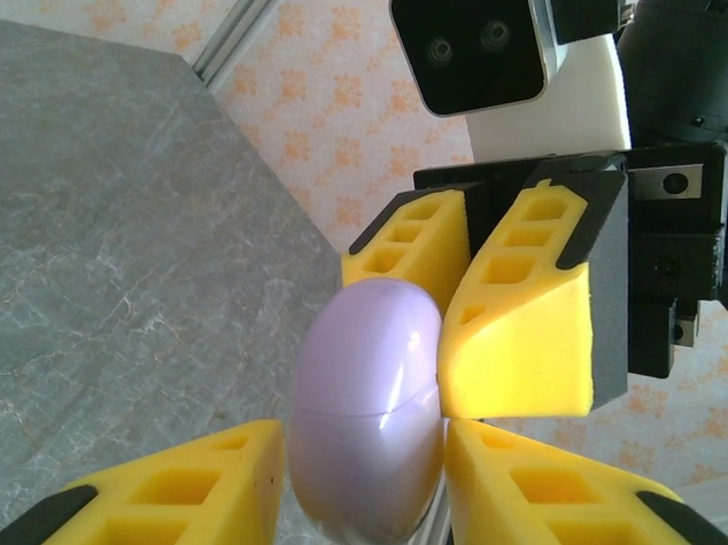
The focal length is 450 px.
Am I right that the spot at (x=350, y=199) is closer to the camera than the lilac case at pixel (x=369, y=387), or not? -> no
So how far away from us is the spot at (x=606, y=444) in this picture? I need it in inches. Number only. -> 27.4
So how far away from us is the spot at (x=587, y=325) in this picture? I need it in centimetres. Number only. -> 9.4
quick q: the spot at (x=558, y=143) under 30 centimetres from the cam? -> yes
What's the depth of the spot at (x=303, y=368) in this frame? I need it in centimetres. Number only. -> 8.5
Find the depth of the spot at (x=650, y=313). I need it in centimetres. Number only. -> 13.1
